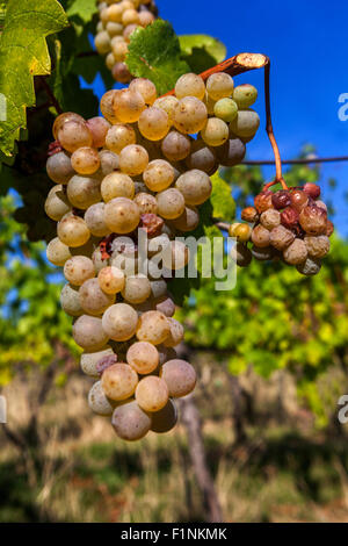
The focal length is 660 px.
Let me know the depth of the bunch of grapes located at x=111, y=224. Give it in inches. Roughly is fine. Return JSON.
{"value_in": 9}
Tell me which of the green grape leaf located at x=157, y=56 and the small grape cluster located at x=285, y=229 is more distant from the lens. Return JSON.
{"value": "green grape leaf"}
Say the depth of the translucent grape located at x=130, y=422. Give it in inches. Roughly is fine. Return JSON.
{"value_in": 9}
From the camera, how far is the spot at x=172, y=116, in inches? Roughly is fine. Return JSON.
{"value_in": 10}
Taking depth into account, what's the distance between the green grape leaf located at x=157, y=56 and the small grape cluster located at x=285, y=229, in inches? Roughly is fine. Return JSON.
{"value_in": 4}
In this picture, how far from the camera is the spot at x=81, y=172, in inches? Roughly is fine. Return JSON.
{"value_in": 10}
